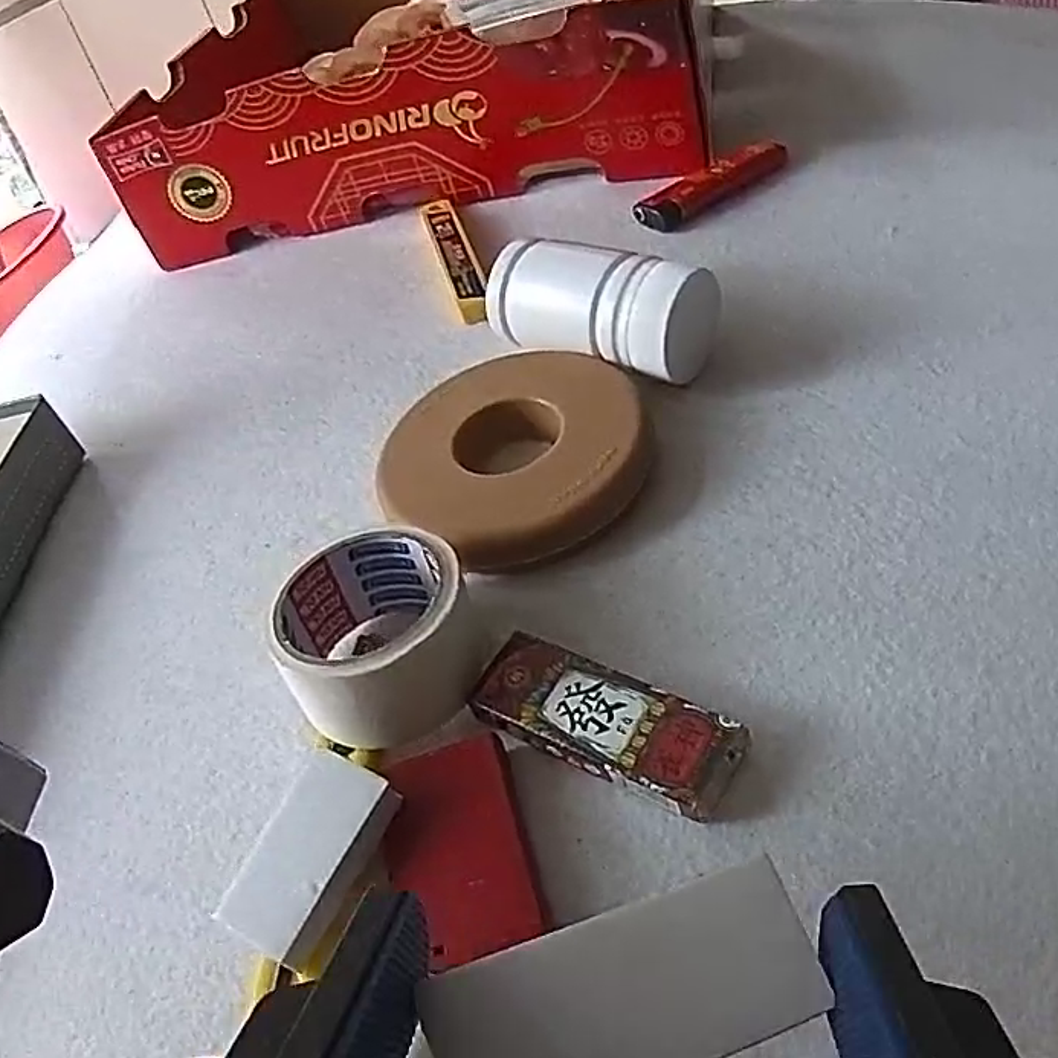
If this photo were rotated 180 degrees, would the white tape roll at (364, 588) end up right of centre?
1) no 2) yes
2
Pulling the white tape roll toward the side edge of the photo it's farthest from: right or left?
1) left 2) right
2
Measuring x from the photo's centre, increasing to the left, is the red cardboard box at (245, 147)'s horizontal error negative or positive?
1) negative 2) positive
2
